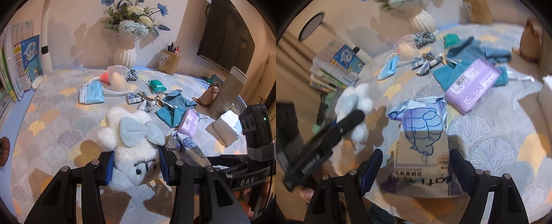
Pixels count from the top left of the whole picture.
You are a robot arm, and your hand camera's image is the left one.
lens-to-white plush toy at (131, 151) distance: 3.5in.
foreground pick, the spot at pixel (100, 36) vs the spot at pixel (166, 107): The spot at pixel (166, 107).
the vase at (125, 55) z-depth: 13.6in.
